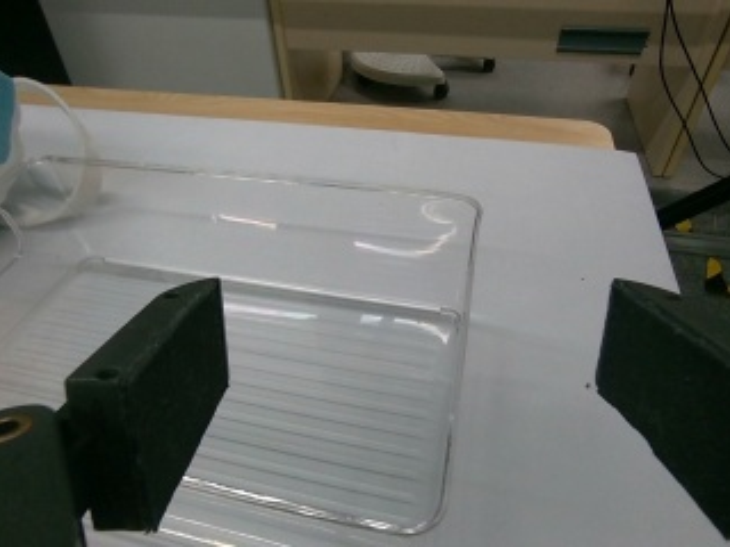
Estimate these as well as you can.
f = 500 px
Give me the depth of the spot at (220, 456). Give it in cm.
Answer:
About 22.7 centimeters.
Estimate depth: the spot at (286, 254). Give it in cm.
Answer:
About 33.1 centimeters.
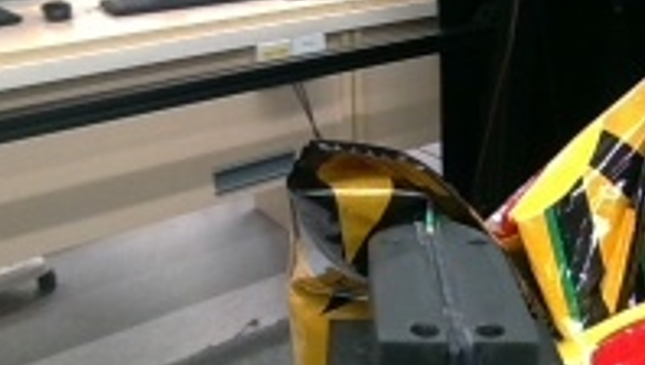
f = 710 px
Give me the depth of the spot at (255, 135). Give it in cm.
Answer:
About 165.3 centimeters.
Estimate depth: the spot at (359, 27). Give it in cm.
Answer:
About 163.0 centimeters.
